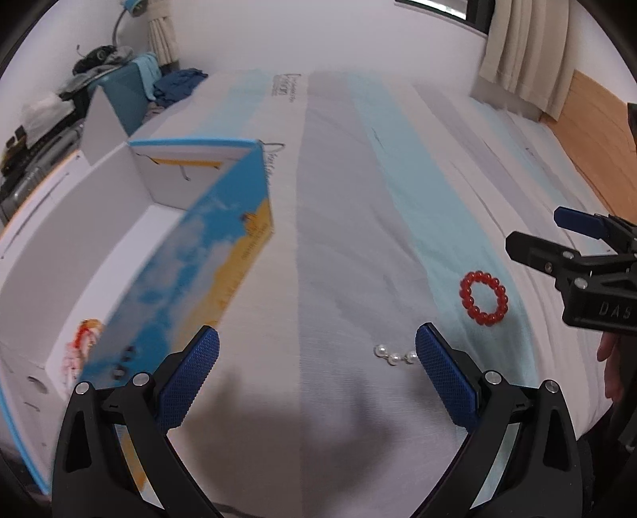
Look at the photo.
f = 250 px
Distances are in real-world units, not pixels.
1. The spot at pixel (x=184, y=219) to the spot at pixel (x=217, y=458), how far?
approx. 19.0 centimeters
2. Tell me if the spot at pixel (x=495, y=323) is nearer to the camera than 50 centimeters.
yes
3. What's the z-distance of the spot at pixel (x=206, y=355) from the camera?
approx. 9.4 centimeters
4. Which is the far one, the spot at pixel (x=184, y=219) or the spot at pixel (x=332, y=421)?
the spot at pixel (x=332, y=421)
